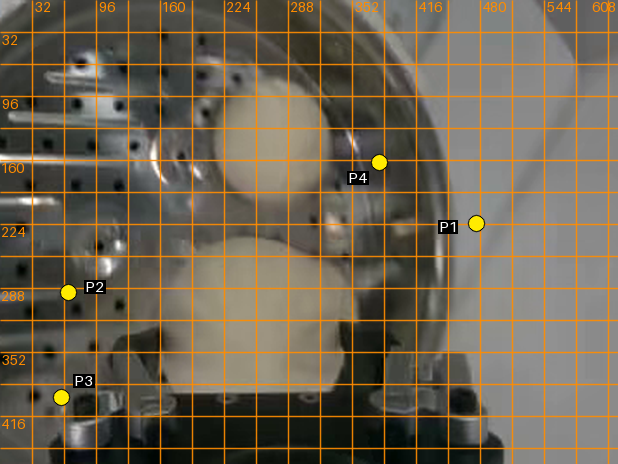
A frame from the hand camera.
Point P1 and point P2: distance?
50.0cm

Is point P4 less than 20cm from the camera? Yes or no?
no

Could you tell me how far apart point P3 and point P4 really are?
24.3cm

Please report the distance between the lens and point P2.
30.7cm

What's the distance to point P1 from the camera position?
68.6cm

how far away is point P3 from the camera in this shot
30.7cm

